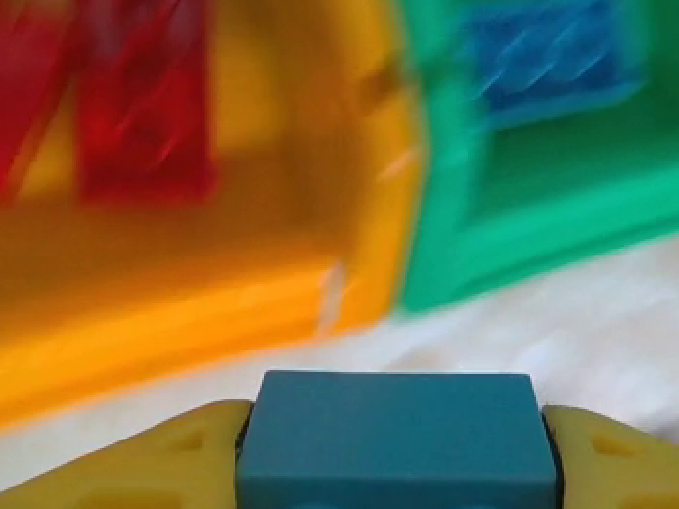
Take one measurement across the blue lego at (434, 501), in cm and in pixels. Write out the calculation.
Physical size ≈ 2.9 cm
Edge pixels: (237, 501), (560, 501)
Size in pixels = 560 - 237 = 323 px
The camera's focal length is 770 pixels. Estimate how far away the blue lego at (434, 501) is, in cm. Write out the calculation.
Depth = focal length · physical size / size in pixels = 770 · 2.9 / 323 = 6.9 cm
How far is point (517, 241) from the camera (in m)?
0.192
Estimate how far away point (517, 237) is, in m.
0.191
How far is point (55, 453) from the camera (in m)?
0.199
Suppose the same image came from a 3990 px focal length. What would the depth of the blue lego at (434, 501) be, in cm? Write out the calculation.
Depth = focal length · physical size / size in pixels = 3990 · 2.9 / 323 = 35.8 cm
